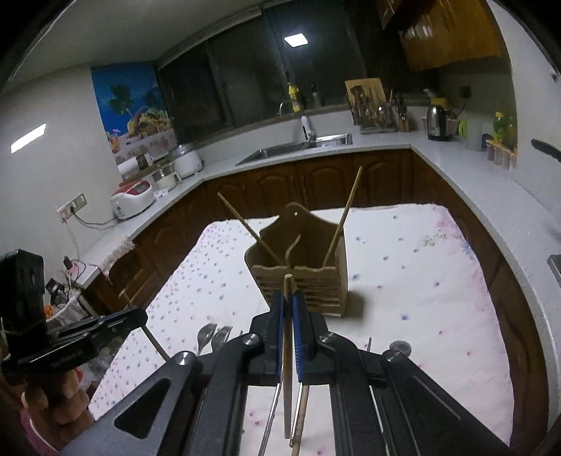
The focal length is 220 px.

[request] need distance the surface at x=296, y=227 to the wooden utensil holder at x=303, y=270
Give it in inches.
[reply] 2.9 inches
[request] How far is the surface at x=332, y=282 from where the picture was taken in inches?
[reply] 12.0 inches
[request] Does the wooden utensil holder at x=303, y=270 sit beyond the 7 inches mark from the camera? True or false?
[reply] true
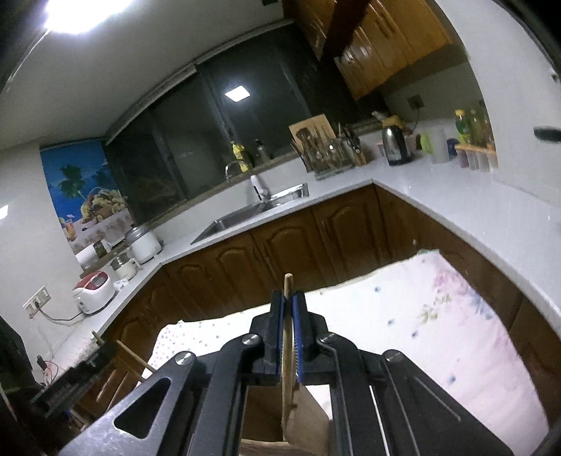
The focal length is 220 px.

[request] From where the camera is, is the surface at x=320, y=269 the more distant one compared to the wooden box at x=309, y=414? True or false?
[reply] true
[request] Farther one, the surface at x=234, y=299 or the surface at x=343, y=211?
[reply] the surface at x=234, y=299
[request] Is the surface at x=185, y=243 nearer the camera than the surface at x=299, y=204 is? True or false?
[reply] false
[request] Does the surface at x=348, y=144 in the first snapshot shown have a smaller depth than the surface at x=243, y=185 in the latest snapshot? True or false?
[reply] true
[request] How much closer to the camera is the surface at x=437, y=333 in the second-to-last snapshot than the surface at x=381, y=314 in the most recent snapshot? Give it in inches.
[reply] 3.7 inches
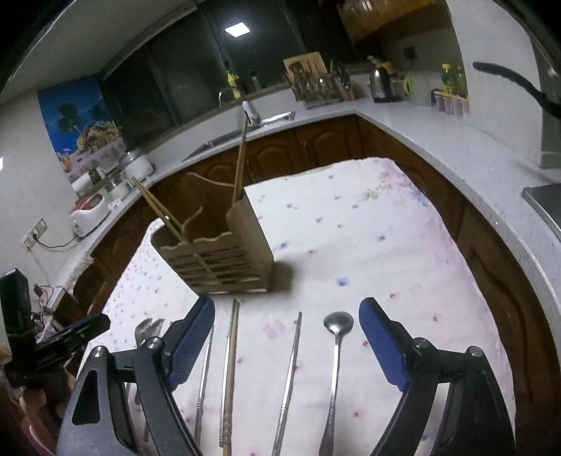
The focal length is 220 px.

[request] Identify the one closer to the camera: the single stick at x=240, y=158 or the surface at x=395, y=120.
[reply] the single stick at x=240, y=158
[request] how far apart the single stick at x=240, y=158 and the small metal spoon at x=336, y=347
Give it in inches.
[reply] 9.9 inches
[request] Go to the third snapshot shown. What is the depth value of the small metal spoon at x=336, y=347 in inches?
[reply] 8.6 inches
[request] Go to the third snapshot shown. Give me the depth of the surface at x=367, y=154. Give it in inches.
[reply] 42.1 inches
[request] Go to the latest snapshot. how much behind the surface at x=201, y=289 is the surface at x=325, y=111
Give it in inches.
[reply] 30.3 inches
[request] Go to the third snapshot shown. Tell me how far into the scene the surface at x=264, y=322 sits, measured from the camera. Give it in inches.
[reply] 10.9 inches
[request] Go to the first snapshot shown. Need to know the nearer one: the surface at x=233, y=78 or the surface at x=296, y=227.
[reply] the surface at x=296, y=227
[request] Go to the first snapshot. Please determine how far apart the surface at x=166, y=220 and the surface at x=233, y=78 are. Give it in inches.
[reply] 59.1 inches
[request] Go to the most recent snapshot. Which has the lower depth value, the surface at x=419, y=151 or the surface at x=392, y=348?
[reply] the surface at x=392, y=348
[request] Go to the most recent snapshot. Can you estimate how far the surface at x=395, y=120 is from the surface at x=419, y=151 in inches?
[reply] 12.1 inches
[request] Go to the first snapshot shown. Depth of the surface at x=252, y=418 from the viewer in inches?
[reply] 9.1 inches
